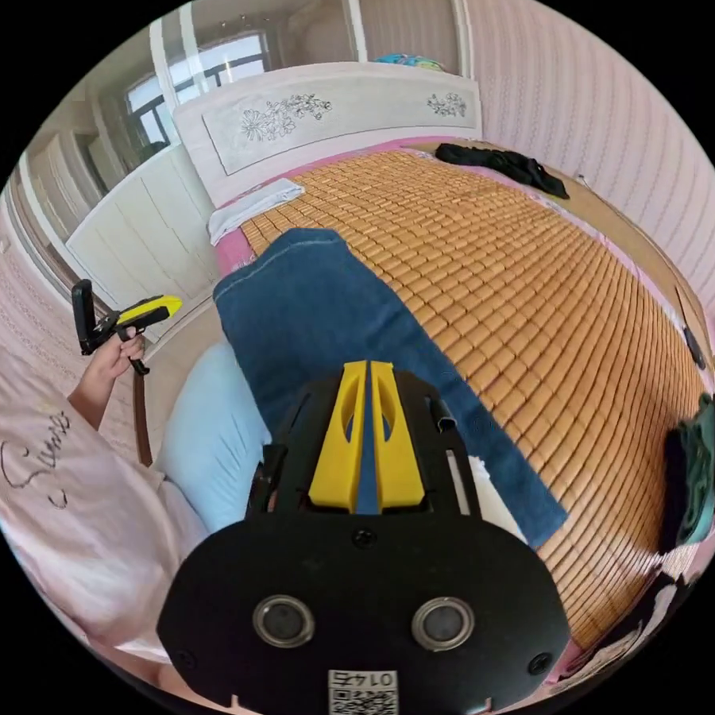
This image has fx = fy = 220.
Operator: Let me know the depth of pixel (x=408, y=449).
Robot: 7cm
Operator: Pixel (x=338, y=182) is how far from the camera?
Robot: 68cm
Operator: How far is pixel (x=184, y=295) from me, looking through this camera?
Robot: 120cm
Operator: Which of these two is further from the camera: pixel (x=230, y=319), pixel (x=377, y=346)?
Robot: pixel (x=230, y=319)
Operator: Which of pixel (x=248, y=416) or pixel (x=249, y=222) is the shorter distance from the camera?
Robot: pixel (x=248, y=416)
